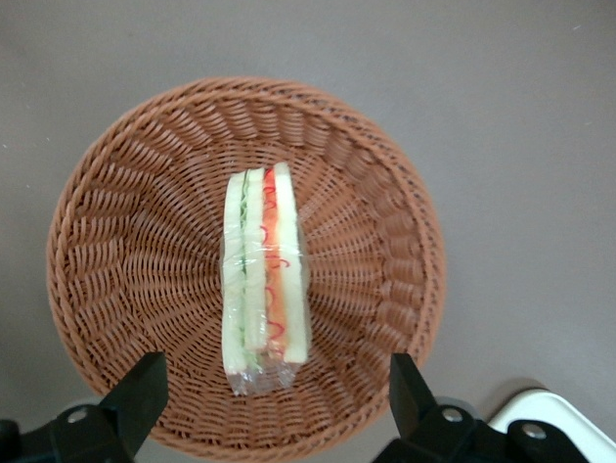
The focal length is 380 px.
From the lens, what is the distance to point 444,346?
347mm

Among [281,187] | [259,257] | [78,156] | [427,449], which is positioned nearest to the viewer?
[427,449]

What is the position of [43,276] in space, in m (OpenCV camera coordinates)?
(-0.231, 0.039, 0.330)

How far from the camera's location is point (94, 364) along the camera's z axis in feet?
0.946

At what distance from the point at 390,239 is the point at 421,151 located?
0.083 meters

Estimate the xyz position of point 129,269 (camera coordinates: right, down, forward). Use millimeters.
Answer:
(-150, 32, 319)

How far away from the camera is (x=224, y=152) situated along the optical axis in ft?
1.014

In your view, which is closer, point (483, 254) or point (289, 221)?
point (289, 221)

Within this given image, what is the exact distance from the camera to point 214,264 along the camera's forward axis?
317 mm

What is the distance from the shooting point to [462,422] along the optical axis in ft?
0.325

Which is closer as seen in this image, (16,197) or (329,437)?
(329,437)

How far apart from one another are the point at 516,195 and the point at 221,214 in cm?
25.5

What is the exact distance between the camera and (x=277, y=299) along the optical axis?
0.224 meters

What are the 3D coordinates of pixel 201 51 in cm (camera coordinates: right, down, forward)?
(-8.7, -14.7, 31.1)

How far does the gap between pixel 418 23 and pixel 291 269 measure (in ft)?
0.760

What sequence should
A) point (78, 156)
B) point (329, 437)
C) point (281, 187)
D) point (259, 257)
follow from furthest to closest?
point (78, 156) > point (329, 437) > point (281, 187) > point (259, 257)

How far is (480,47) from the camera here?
0.316 metres

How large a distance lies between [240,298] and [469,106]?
0.818ft

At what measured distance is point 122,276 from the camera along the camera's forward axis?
1.046 ft

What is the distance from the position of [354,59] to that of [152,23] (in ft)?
0.546

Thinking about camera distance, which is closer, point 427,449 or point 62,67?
point 427,449

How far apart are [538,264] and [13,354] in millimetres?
479

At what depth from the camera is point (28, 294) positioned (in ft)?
1.087
